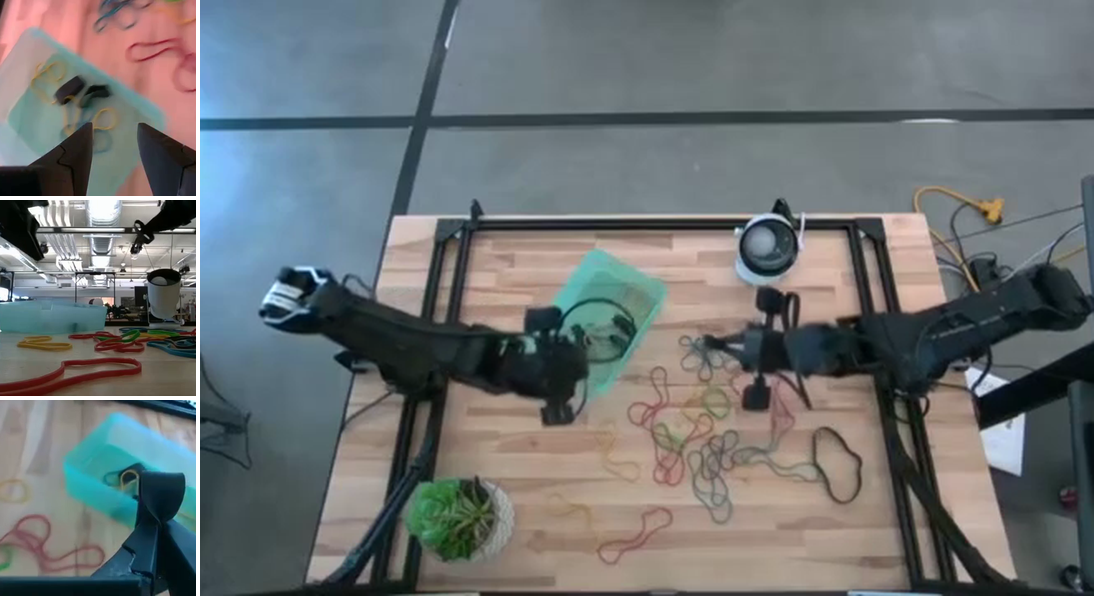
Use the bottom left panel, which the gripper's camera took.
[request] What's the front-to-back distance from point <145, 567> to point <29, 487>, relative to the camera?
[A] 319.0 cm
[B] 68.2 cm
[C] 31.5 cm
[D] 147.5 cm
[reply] [C]
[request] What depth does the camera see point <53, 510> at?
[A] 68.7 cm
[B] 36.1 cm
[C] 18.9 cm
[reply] [B]
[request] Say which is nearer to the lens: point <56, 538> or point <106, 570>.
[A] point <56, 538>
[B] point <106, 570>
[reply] [B]
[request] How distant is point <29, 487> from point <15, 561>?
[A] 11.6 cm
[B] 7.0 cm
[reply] [A]
